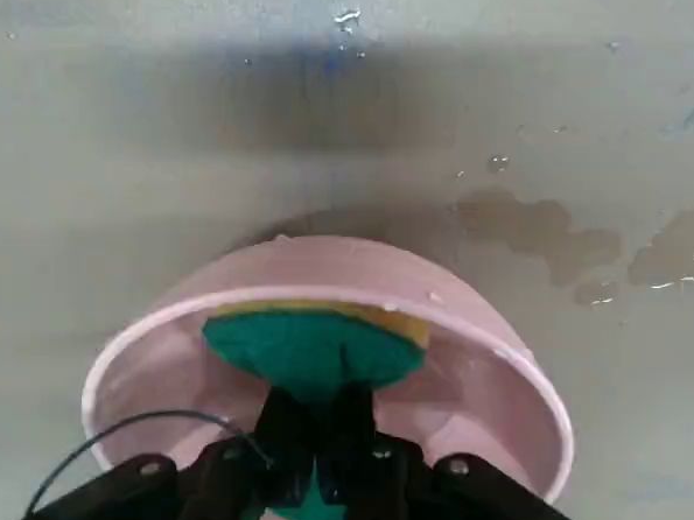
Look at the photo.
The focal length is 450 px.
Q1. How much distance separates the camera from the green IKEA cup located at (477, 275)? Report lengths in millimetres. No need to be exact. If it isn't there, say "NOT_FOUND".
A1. NOT_FOUND

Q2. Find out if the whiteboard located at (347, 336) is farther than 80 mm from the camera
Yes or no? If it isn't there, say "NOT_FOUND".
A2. NOT_FOUND

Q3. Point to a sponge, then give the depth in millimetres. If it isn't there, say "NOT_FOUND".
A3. (314, 346), 136 mm

